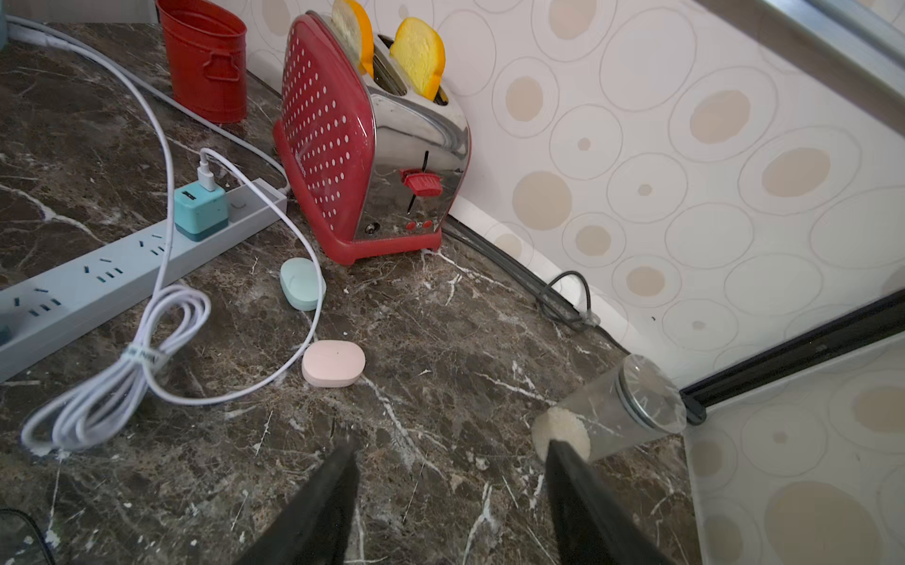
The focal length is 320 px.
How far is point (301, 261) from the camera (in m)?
0.366
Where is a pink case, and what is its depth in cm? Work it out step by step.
Position in the image: (335, 362)
Edge pixels: (301, 363), (365, 363)
Apparent span = 365 − 301 = 64 px
True span ≈ 6.0 cm
Depth = focal length × true span ÷ apparent span = 320 × 6.0 ÷ 64 = 30.0 cm
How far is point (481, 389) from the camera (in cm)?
39.7
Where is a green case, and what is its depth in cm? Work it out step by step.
Position in the image: (302, 285)
Edge pixels: (298, 257), (300, 311)
Apparent span = √((300 − 298)² + (311 − 257)²) = 54 px
True span ≈ 5.9 cm
Depth = focal length × true span ÷ apparent span = 320 × 5.9 ÷ 54 = 35.0 cm
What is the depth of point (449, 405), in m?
0.366
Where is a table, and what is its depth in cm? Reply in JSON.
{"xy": [440, 342], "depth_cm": 41.3}
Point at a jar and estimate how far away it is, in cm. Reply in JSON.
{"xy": [617, 411], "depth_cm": 29.2}
